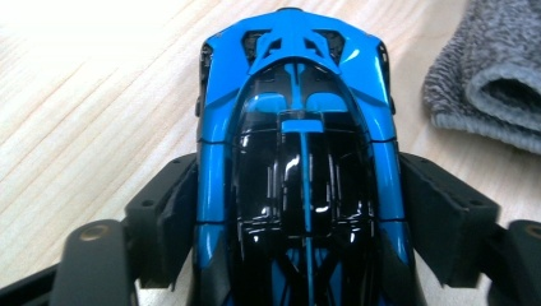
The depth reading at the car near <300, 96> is 84mm.
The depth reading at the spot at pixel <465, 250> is 63mm.
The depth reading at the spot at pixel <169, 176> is 76mm.
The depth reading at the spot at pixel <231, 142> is 81mm.
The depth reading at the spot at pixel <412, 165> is 80mm.
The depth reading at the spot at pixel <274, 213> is 74mm.
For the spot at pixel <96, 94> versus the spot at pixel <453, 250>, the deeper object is the spot at pixel <96, 94>.
